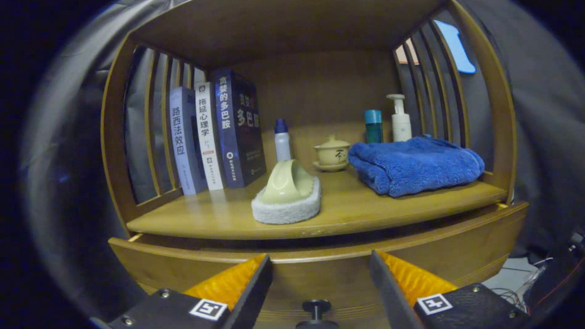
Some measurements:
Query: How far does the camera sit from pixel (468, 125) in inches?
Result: 9.0 inches
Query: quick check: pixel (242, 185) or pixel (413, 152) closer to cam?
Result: Pixel (413, 152)
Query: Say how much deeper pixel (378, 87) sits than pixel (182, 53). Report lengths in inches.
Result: 4.9 inches
